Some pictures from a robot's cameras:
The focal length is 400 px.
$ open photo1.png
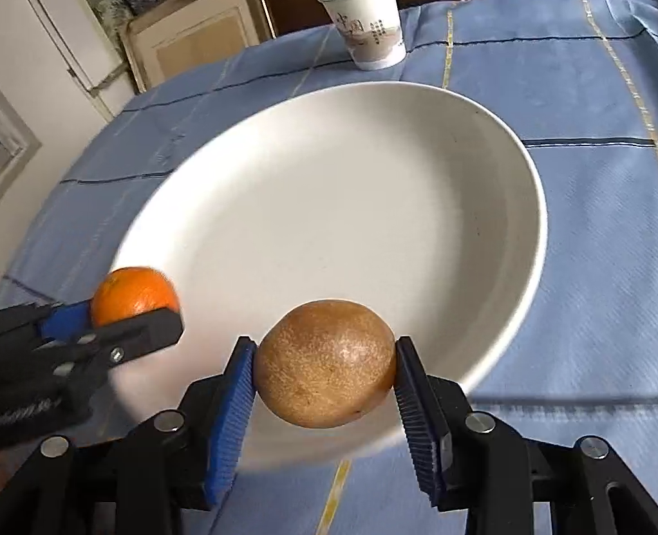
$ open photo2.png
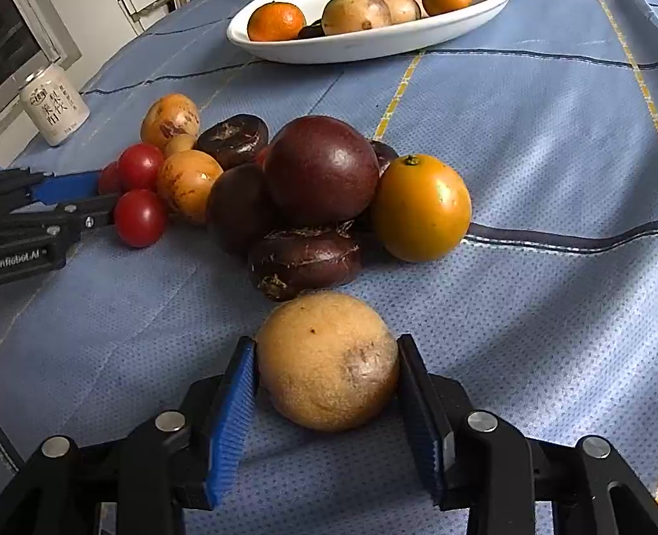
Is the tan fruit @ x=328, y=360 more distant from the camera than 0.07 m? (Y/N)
Y
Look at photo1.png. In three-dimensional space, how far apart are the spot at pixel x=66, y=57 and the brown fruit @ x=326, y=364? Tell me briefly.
Close to 1.590 m.
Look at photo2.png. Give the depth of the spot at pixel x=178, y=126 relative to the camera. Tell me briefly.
Its depth is about 0.228 m.
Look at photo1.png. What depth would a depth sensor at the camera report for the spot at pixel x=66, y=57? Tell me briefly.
It's about 1.079 m away.
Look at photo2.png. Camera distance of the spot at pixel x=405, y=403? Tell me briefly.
Somewhere near 0.101 m.
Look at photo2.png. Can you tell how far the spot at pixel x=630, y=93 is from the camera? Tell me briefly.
I'd estimate 0.170 m.
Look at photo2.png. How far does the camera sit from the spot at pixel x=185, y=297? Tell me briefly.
Estimated at 0.167 m.
